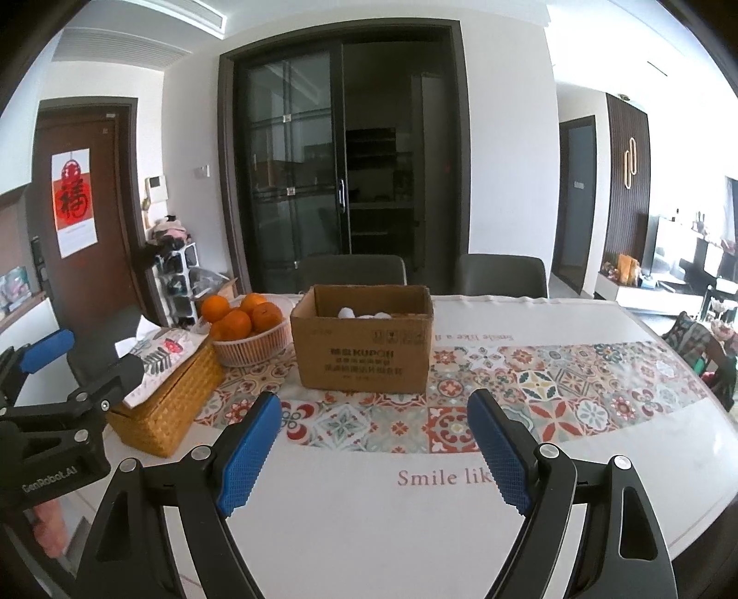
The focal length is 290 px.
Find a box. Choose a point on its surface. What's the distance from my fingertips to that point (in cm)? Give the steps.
Where the fingertips would meet: at (375, 395), depth ≈ 12.9 cm
Box: at (342, 354), depth ≈ 46.6 cm
Ahead = object depth - fingertip depth = 46.6 - 12.9 = 33.7 cm
Right of the fingertips ≈ -5.3 cm
Down from the fingertips ≈ 2.5 cm
Total distance = √(ahead² + right² + down²) = √(33.7² + (-5.3)² + 2.5²) = 34.2 cm
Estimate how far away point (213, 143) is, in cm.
141.0
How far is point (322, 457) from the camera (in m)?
0.38
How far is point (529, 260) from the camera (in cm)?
91.6
